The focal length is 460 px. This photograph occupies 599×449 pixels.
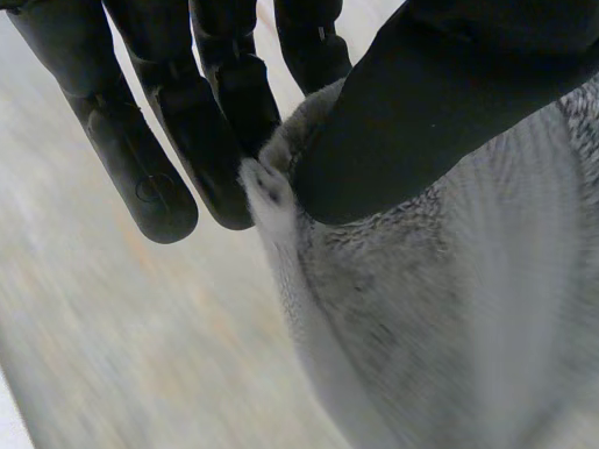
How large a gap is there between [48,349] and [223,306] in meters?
0.235

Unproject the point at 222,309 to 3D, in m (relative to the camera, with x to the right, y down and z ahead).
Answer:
(-0.099, 0.110, 0.585)

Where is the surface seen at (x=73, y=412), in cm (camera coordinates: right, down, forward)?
(-28.1, 23.4, 55.3)

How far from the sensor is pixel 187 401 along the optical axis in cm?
55.2

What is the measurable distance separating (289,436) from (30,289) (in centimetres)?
39.3

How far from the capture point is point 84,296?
59.7cm

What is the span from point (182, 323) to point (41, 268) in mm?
215

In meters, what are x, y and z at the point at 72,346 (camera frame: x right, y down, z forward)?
(-0.294, 0.158, 0.578)

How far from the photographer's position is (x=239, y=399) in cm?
55.1

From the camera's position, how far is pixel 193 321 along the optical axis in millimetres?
581

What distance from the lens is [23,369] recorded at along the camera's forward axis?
57.1 centimetres

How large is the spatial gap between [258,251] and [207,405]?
0.662 ft

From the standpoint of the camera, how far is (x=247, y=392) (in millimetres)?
553

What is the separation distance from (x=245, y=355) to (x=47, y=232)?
1.080ft

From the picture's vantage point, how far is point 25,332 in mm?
585

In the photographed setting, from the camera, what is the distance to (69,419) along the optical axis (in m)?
0.551

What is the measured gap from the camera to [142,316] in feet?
1.922

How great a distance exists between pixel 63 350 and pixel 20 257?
14.7 centimetres
